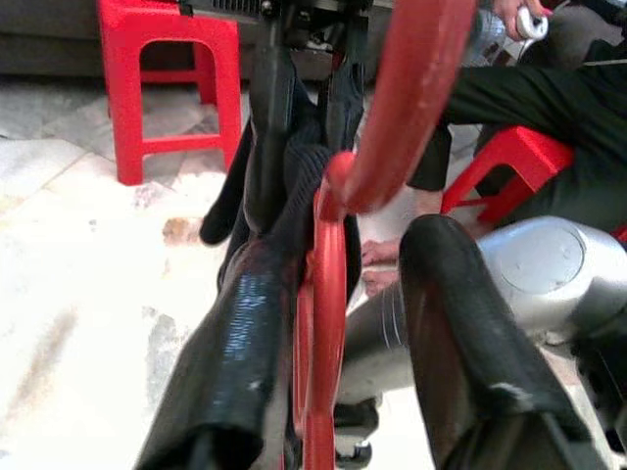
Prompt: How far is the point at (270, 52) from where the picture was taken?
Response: 6.2 inches

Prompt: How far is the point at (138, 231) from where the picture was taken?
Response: 37.9 inches

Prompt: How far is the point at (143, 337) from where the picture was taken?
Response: 32.0 inches

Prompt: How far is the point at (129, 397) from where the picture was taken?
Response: 29.0 inches

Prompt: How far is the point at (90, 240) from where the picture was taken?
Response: 36.0 inches

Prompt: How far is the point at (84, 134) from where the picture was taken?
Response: 43.7 inches

